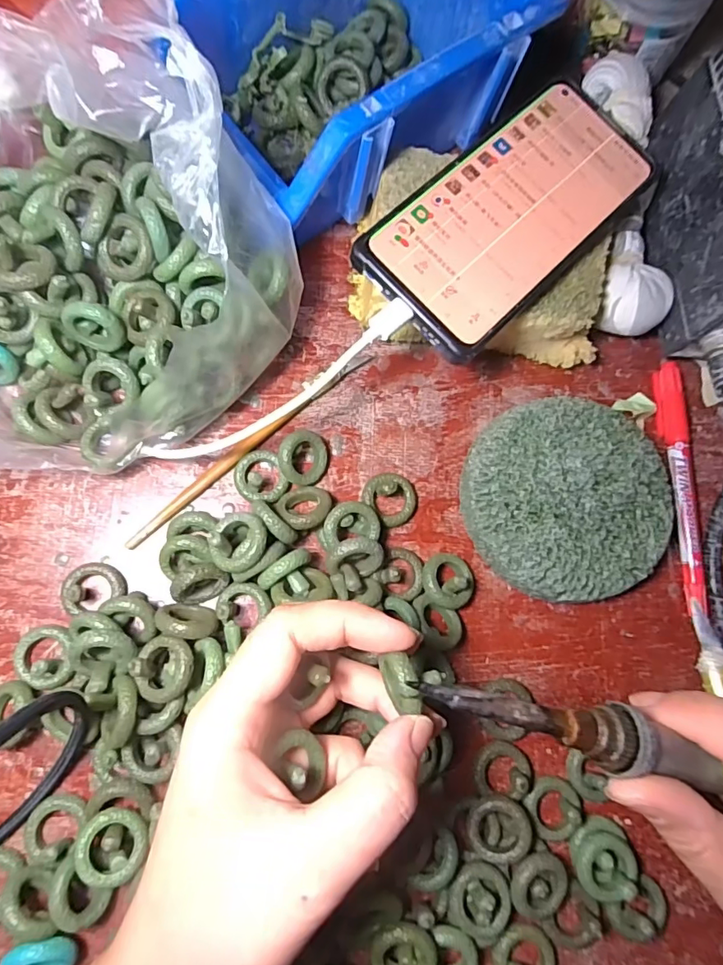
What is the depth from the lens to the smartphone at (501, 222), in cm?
24.9
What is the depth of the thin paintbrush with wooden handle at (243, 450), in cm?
26.2
